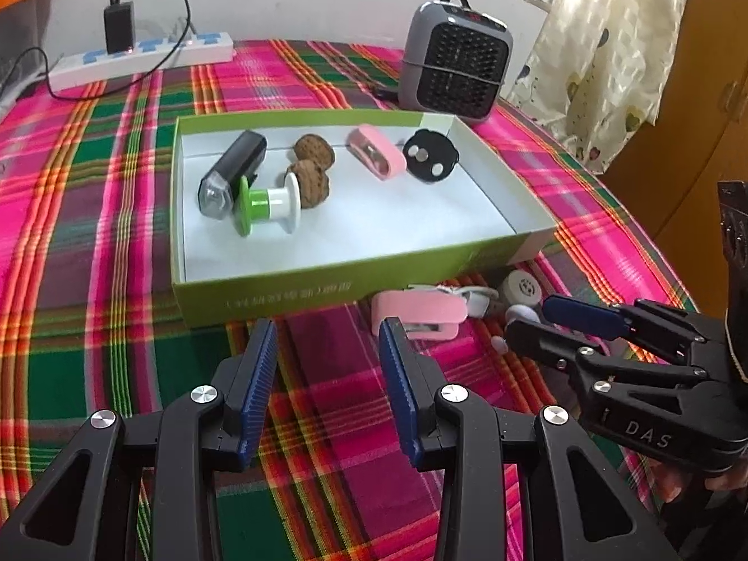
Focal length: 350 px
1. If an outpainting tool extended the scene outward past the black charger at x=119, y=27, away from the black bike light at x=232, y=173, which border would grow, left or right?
left
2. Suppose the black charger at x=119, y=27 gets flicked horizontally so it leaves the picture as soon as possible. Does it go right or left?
left
